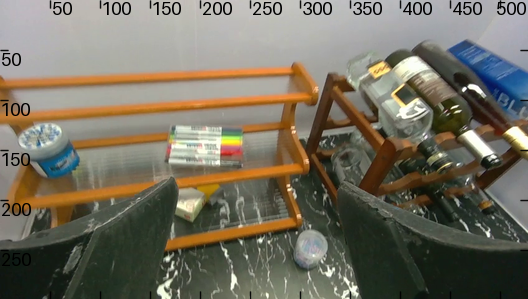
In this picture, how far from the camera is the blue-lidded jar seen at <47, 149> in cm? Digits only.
41.4
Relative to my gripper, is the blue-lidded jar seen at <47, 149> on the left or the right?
left
